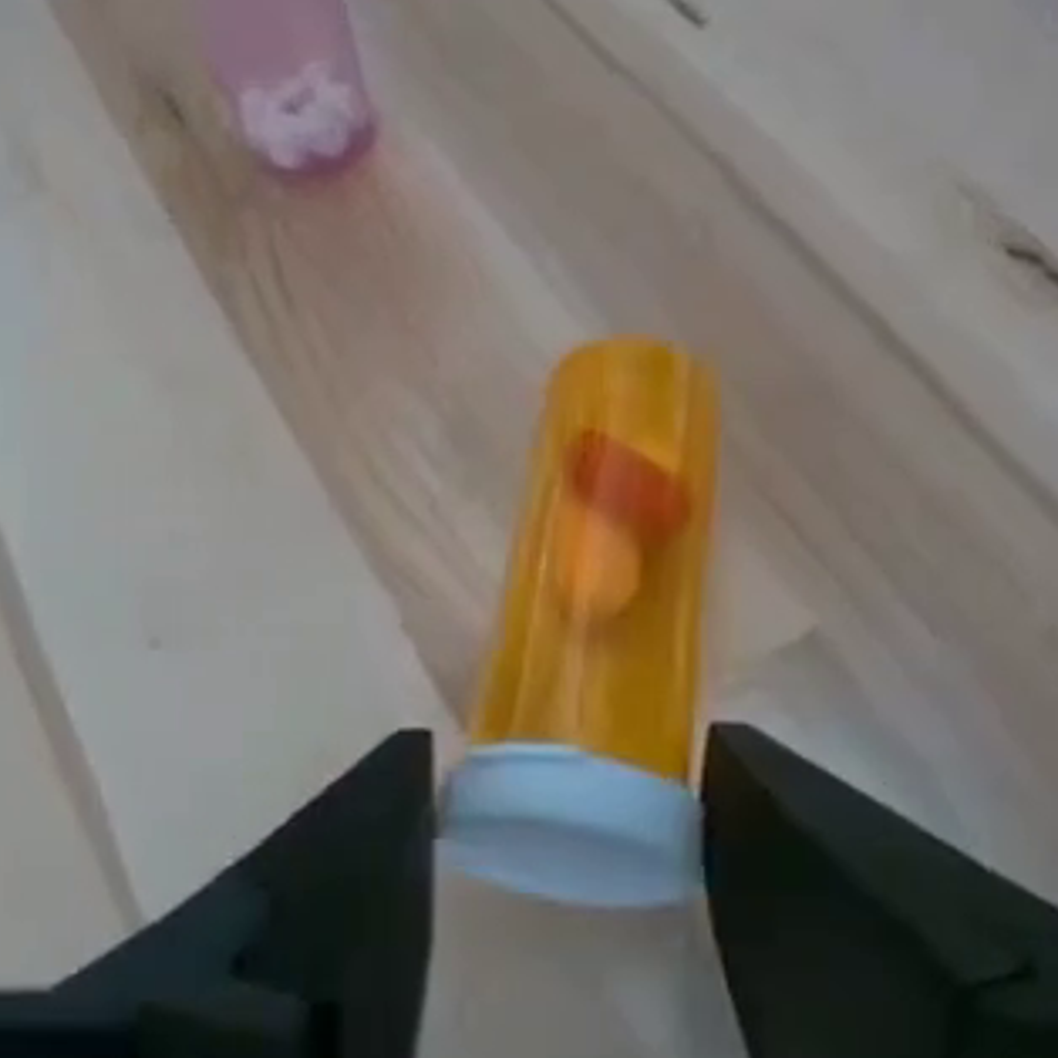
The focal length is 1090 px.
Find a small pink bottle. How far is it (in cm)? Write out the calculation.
Location: (284, 55)
Endpoints: (222, 84), (356, 52)
Size in pixels = √((356 − 222)² + (84 − 52)²) = 138 px
Real size ≈ 2.1 cm
Distance from the camera = focal length × real size / size in pixels = 1090 × 2.1 / 138 = 16.6 cm
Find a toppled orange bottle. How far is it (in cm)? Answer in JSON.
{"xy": [567, 790], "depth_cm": 9.9}
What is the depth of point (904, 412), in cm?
14.0
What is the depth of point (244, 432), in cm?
15.6
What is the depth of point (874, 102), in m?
0.165
